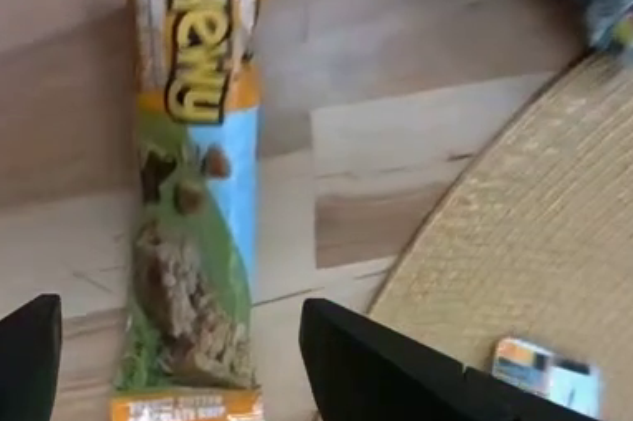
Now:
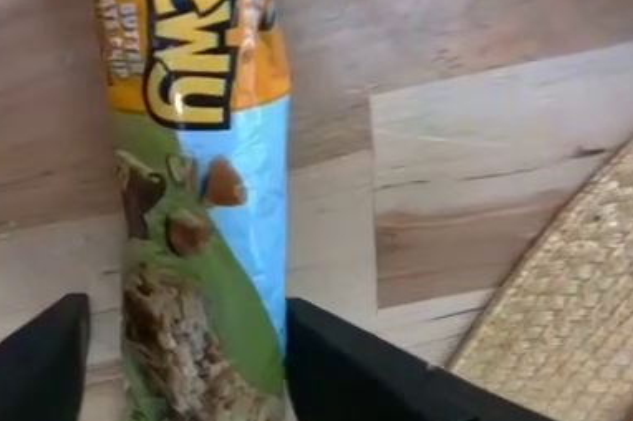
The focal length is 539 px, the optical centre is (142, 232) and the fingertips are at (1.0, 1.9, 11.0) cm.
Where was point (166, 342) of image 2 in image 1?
[169, 280]
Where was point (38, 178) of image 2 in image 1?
[68, 163]
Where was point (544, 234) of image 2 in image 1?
[432, 214]
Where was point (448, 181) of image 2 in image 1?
[366, 173]
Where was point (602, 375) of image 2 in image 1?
[473, 321]
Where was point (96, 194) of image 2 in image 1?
[112, 177]
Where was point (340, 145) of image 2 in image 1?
[290, 145]
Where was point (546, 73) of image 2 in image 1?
[432, 99]
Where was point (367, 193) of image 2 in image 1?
[310, 180]
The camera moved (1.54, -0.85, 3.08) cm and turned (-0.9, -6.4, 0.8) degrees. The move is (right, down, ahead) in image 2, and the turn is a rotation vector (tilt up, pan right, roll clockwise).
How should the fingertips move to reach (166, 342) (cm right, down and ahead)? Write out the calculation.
Match in image 1: (169, 280)
Lens distortion: small
Corrected for the turn = (169, 280) rotated by (0.9, 6.4, -0.8) degrees = (230, 271)
Parallax in y = 271 - 342 = -71 px
Pixels from centre = 271 - 232 = 39 px
Depth = (focal length * move down - pixels from centre * move ahead) / parallax = (539 * (-0.85) - 39 * 3.08) / (-71) = (-458.15 - 120.12) / (-71) = -578.27 / (-71) = 8.1 cm
Right of the camera = (x - centre x) * depth / focal length = (166 - 142) * 8.1 / 539 = 0.4 cm
Down from the camera = (y - centre y) * depth / focal length = (342 - 232) * 8.1 / 539 = 1.7 cm
Offset = (right, down, depth) - fingertips = (0.4, 1.7, 8.1) - (1.0, 1.9, 11.0) = (-0.6, -0.2, -2.9) cm
Between the fingers? maybe
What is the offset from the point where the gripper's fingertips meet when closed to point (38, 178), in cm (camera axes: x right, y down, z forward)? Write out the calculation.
Match in image 1: (68, 163)
Lens distortion: small
Corrected for the turn = (68, 163) rotated by (0.9, 6.4, -0.8) degrees = (128, 156)
Parallax in x = 128 - 38 = 90 px
Pixels from centre = 128 - 142 = -14 px
Depth = (focal length * move right - pixels from centre * move ahead) / parallax = (539 * 1.54 - (-14) * 3.08) / 90 = (830.06 - (-43.12)) / 90 = 873.18 / 90 = 9.7 cm
Right of the camera = (x - centre x) * depth / focal length = (38 - 142) * 9.7 / 539 = -1.9 cm
Down from the camera = (y - centre y) * depth / focal length = (178 - 232) * 9.7 / 539 = -1.0 cm
Offset = (right, down, depth) - fingertips = (-1.9, -1.0, 9.7) - (1.0, 1.9, 11.0) = (-2.9, -2.9, -1.3) cm
Between the fingers? no
